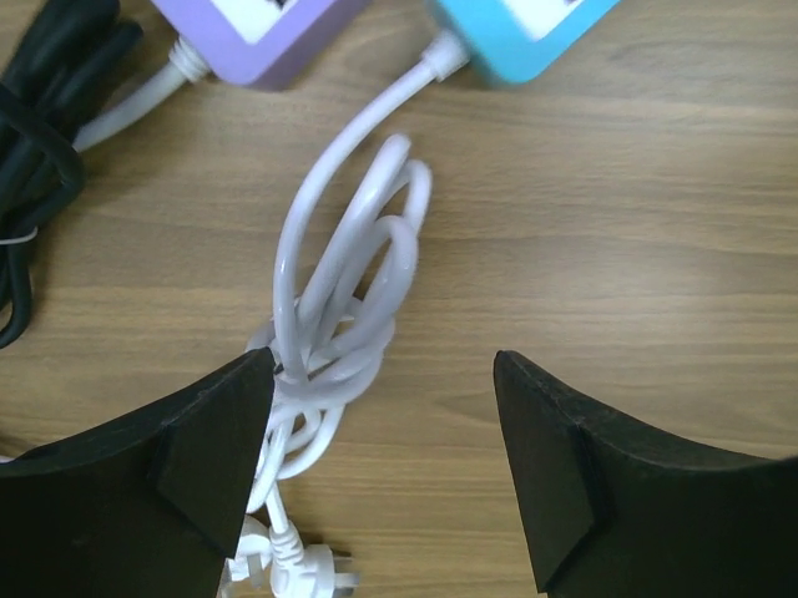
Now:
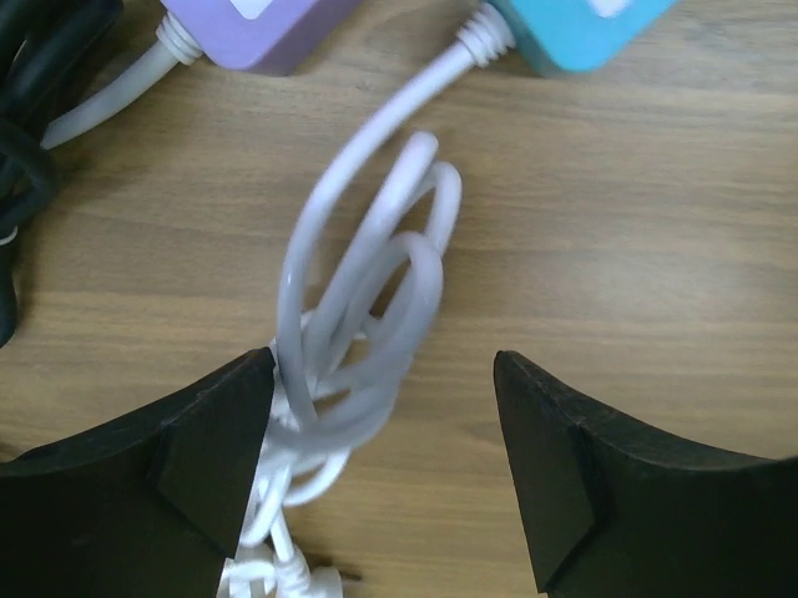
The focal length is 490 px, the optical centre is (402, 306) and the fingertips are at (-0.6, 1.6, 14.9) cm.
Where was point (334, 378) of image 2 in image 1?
[327, 347]
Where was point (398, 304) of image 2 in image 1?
[379, 283]
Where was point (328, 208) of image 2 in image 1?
[317, 200]
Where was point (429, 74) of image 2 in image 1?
[397, 86]
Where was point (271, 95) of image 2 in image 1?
[265, 108]
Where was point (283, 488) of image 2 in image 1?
[278, 463]
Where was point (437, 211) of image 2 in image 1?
[411, 200]
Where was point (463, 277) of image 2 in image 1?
[433, 263]
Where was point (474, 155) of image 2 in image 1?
[440, 156]
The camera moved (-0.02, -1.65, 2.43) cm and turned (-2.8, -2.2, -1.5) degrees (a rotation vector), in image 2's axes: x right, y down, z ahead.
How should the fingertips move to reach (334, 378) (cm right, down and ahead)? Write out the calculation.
Same point in image 1: (327, 347)
Lens distortion: small
With the camera's turn undone = (327, 347) rotated by (2.8, 2.2, 1.5) degrees = (346, 321)
Shift in y = 321 - 378 = -57 px
Pixels from centre = 321 - 306 = 15 px
Depth = (focal length × move down - pixels from centre × move ahead) / shift = (490 × (-1.65) - 15 × 2.43) / (-57) = (-808.5 - 36.45) / (-57) = -844.95 / (-57) = 14.8 cm
Right of the camera = (x - centre x) × depth / focal length = (334 - 402) × 14.8 / 490 = -2.1 cm
Down from the camera = (y - centre y) × depth / focal length = (378 - 306) × 14.8 / 490 = 2.2 cm
Offset = (right, down, depth) - fingertips = (-2.1, 2.2, 14.8) - (-0.6, 1.6, 14.9) = (-1.5, 0.6, -0.1) cm
If I closed now, would that point be between the fingertips? yes
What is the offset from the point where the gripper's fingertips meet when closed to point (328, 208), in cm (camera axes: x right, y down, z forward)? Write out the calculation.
Same point in image 1: (317, 200)
Lens distortion: small
With the camera's turn undone = (317, 200) rotated by (2.8, 2.2, 1.5) degrees = (338, 173)
Shift in y = 173 - 208 = -35 px
Pixels from centre = 173 - 306 = -133 px
Depth = (focal length × move down - pixels from centre × move ahead) / shift = (490 × (-1.65) - (-133) × 2.43) / (-35) = (-808.5 - (-323.19)) / (-35) = -485.31 / (-35) = 13.9 cm
Right of the camera = (x - centre x) × depth / focal length = (328 - 402) × 13.9 / 490 = -2.1 cm
Down from the camera = (y - centre y) × depth / focal length = (208 - 306) × 13.9 / 490 = -2.8 cm
Offset = (right, down, depth) - fingertips = (-2.1, -2.8, 13.9) - (-0.6, 1.6, 14.9) = (-1.5, -4.4, -1.0) cm
If I closed now, would that point be between the fingertips? no
